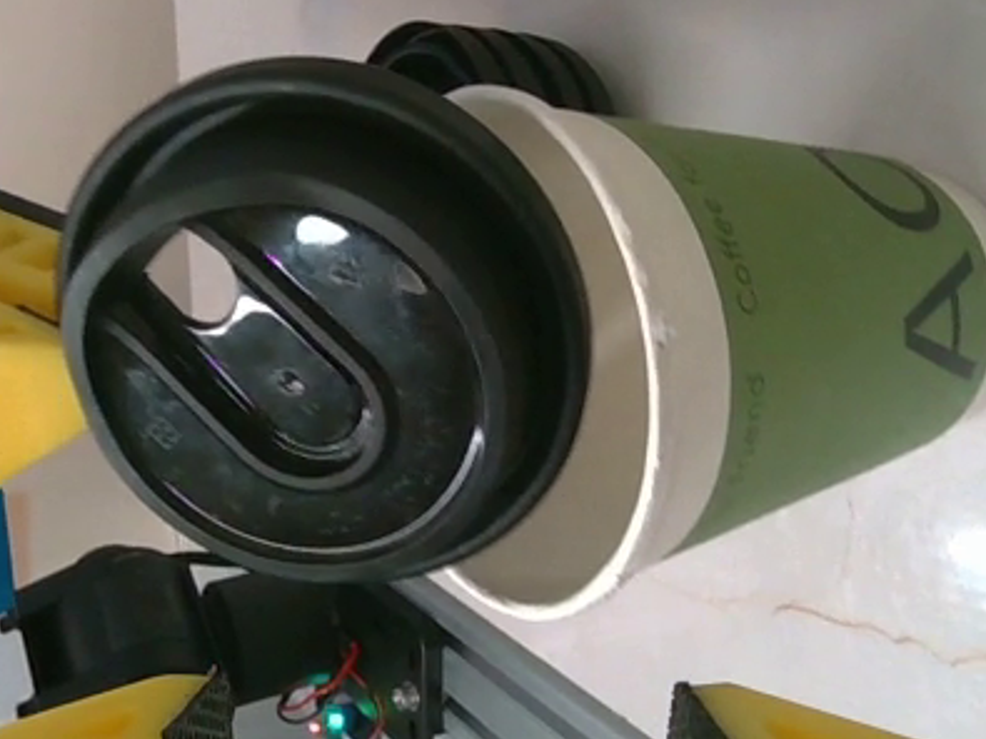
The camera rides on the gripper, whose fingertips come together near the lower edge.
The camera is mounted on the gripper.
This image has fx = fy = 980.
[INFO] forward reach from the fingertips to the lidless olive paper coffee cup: 2.7 inches
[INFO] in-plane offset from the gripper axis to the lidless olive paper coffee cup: right by 2.1 inches and up by 0.6 inches
